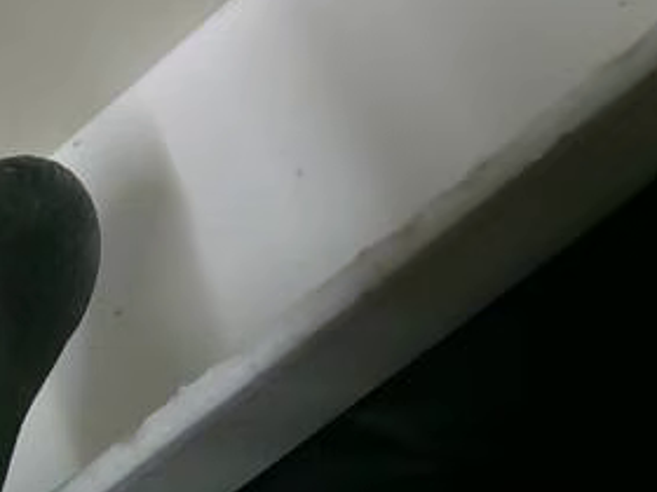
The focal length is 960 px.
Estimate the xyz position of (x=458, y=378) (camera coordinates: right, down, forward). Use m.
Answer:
(0.013, 0.013, 0.100)

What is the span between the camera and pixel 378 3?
0.389 feet

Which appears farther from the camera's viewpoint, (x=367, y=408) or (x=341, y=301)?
(x=367, y=408)

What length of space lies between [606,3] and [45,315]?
6.8cm

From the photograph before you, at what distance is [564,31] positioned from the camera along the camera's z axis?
10.7cm

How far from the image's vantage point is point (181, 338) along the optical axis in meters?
0.118

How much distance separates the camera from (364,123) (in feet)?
0.380

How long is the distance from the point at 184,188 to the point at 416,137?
32 mm

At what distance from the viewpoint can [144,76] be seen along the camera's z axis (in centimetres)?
13.2

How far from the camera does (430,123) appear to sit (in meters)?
0.111

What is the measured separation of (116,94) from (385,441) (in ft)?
0.205

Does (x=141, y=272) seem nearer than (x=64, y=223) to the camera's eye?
No

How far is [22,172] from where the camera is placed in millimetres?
92

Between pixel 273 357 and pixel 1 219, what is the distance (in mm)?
26

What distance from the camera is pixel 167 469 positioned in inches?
3.29

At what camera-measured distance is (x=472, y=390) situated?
99mm

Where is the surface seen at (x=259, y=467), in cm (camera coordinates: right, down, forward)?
(-0.7, 2.3, 10.1)

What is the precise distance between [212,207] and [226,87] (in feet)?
0.055

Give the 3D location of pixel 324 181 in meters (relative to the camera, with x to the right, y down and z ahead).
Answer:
(-0.001, -0.008, 0.116)

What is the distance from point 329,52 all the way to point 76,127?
0.125 feet
